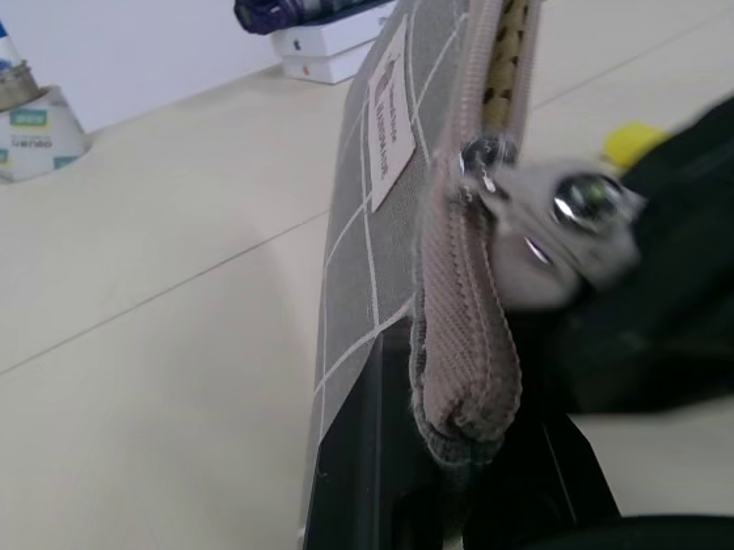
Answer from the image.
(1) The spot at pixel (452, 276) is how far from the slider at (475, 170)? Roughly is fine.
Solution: about 14 mm
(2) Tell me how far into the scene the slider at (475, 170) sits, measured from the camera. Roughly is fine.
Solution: about 66 mm
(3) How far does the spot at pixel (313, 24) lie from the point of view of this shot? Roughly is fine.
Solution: about 532 mm
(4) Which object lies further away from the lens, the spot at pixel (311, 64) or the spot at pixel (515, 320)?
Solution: the spot at pixel (311, 64)
